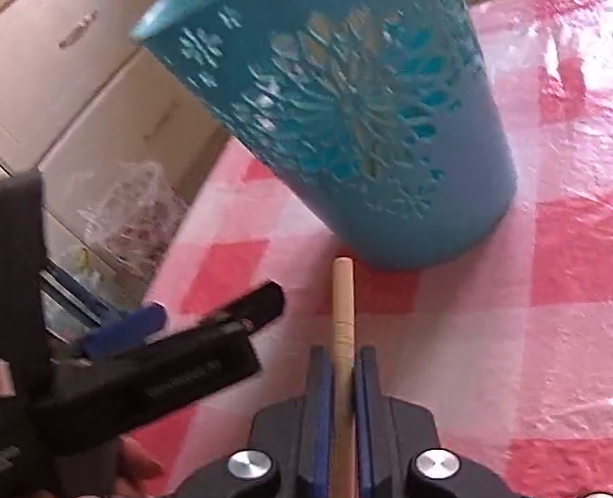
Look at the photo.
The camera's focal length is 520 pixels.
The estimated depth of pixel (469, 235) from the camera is 0.231 metres.
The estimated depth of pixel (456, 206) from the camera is 0.217 metres.
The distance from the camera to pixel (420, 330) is 0.224 metres.
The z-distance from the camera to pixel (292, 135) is 0.189 metres.
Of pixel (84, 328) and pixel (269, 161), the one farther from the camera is pixel (84, 328).
